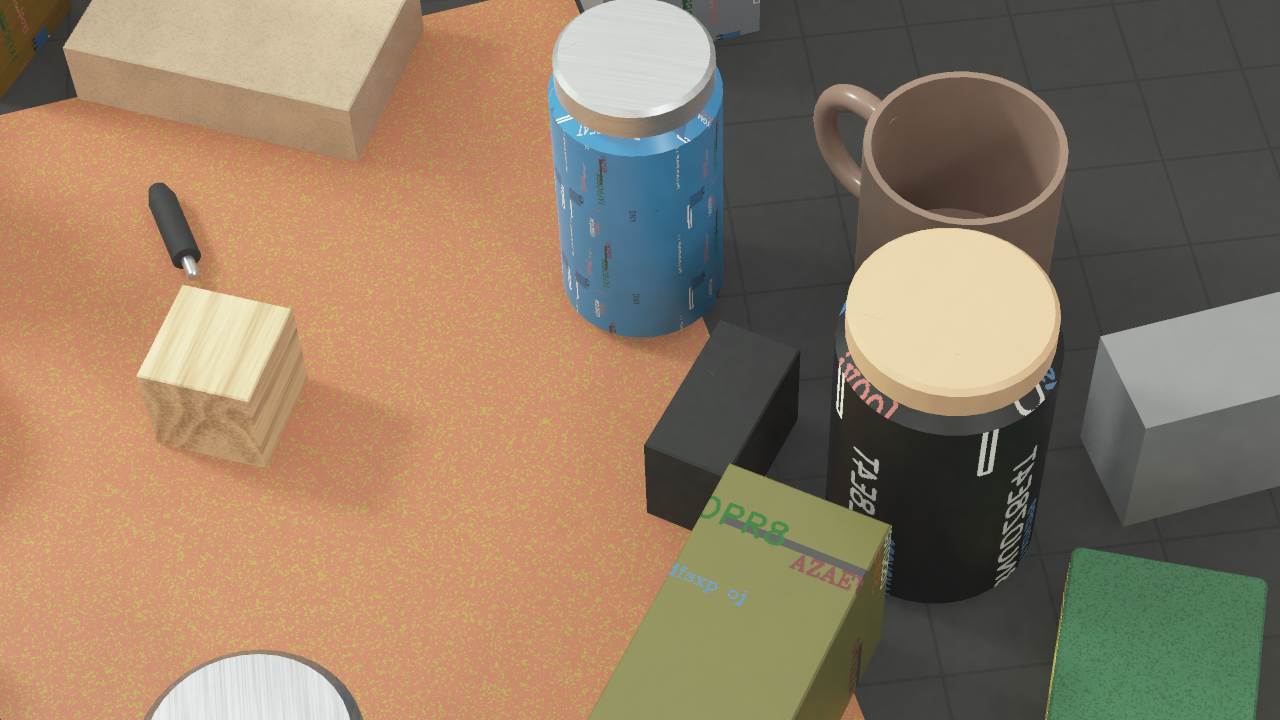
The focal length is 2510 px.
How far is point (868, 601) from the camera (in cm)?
88.0
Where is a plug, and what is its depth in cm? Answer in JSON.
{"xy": [174, 229], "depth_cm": 104.4}
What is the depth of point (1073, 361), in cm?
100.8
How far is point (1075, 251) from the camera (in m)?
1.041
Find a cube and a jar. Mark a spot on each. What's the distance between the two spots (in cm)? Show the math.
Cube: pixel (223, 376), depth ≈ 95.6 cm
Jar: pixel (638, 166), depth ≈ 92.8 cm
Offset across the image ≈ 17.6 cm
Depth offset = 95.6 − 92.8 = 2.8 cm
Straight-line distance = √(offset across the image² + depth offset²) = √(17.6² + 2.8²) = 17.8 cm
